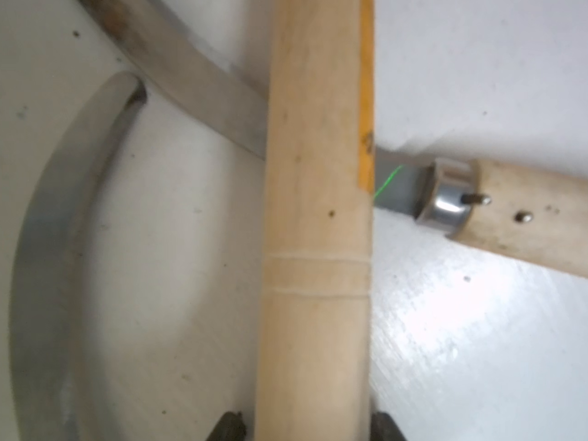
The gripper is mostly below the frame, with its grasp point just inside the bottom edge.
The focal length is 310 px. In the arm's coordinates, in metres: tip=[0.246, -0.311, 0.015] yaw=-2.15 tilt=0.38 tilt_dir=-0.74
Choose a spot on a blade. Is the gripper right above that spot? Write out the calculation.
Blade: at (176, 59)
Where the gripper would land: (308, 424)
Gap right in the image ≈ -0.034 m
Gap up in the image ≈ 0.100 m
Image right, in the arm's axes = (cos(yaw), sin(yaw)) = (cos(-2.15), sin(-2.15)) = (-0.547, -0.837)
Image up, in the arm's axes = (-sin(yaw), cos(yaw)) = (0.837, -0.547)
Move = gap right * image right + gap up * image up = -0.034 * (-0.547, -0.837) + 0.100 * (0.837, -0.547) = (0.102, -0.026) m
Target = tip + move = (0.246, -0.311) + (0.102, -0.026) = (0.348, -0.337) m
Length of the move = sqrt(0.102^2 + (-0.026)^2) = 0.105 m
Lined up (within 0.02 m)? 0.105 >= 0.02, so no
